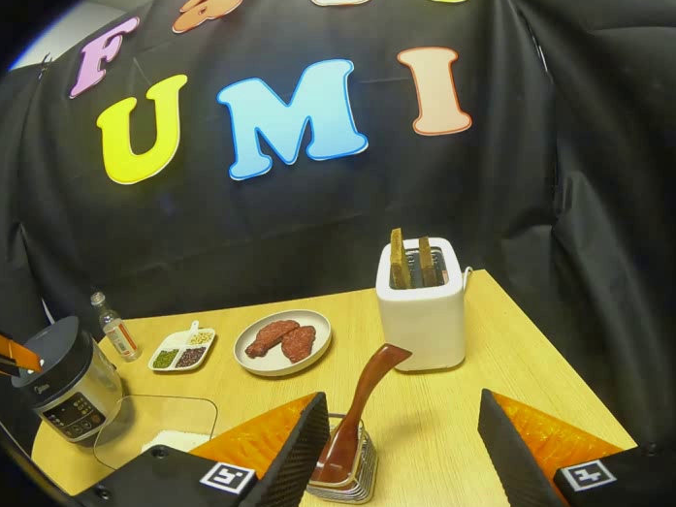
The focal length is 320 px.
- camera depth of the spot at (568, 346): 0.700 metres
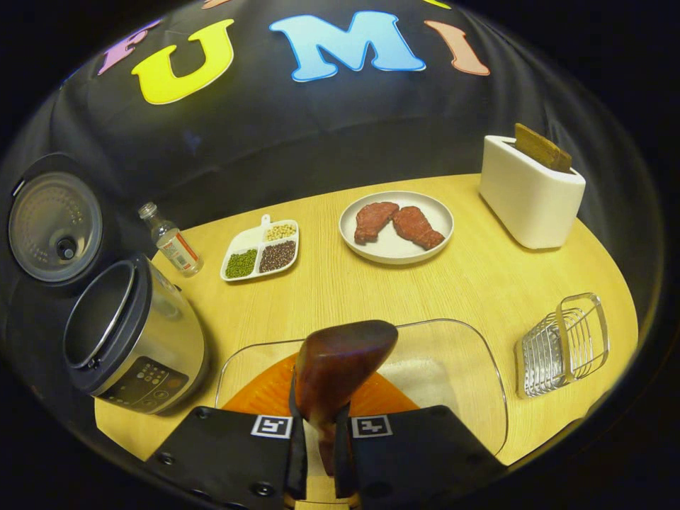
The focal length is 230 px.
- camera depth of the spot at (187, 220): 0.574 metres
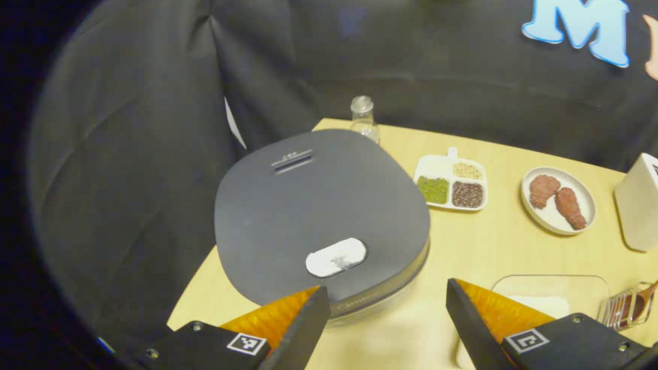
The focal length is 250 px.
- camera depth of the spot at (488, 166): 0.543 metres
